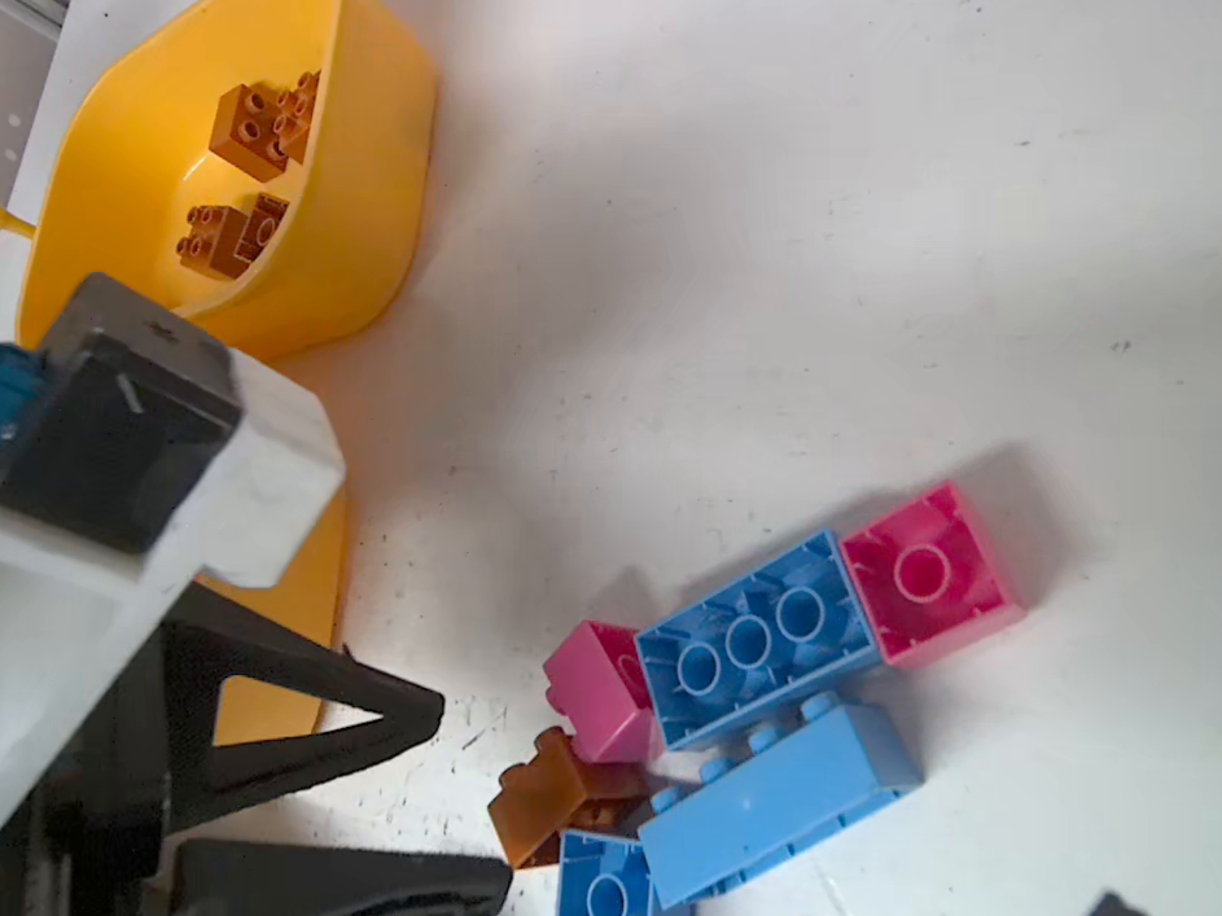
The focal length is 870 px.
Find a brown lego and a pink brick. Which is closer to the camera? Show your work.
Brown lego: at (555, 796), depth ≈ 23.8 cm
Pink brick: at (936, 590), depth ≈ 20.8 cm
Compare the depths: 20.8 < 23.8
Closer: pink brick
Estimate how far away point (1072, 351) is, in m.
0.223
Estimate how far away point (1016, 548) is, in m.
0.218
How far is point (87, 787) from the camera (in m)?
0.164
